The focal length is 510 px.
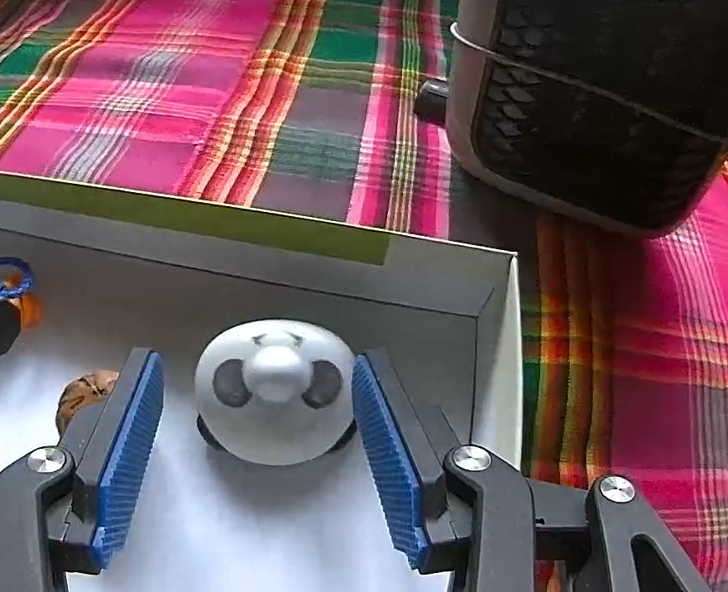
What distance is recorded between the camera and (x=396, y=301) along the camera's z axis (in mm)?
164

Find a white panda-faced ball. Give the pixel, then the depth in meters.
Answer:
(276, 403), 0.120 meters

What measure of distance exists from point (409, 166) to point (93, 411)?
15.9cm

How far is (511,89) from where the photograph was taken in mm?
160

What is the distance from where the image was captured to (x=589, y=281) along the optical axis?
0.611ft

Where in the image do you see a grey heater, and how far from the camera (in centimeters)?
[612,42], 13.4 centimeters

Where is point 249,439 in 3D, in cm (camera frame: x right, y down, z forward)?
(-2.8, 3.7, 12.5)

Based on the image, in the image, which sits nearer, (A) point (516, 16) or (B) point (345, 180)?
(A) point (516, 16)

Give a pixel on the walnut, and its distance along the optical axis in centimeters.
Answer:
(86,389), 11.7 centimeters

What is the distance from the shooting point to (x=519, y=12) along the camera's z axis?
139 mm

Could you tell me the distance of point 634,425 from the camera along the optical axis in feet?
0.512

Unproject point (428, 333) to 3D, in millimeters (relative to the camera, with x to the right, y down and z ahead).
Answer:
(21, 12, 165)

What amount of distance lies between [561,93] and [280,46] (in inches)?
6.60

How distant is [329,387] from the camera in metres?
0.125

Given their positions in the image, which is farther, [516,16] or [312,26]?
[312,26]

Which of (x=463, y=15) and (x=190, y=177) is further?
(x=190, y=177)

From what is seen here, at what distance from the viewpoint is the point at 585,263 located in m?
0.190

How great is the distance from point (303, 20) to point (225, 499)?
266mm

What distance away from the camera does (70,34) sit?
253 mm

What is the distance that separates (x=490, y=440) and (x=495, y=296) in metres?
0.044
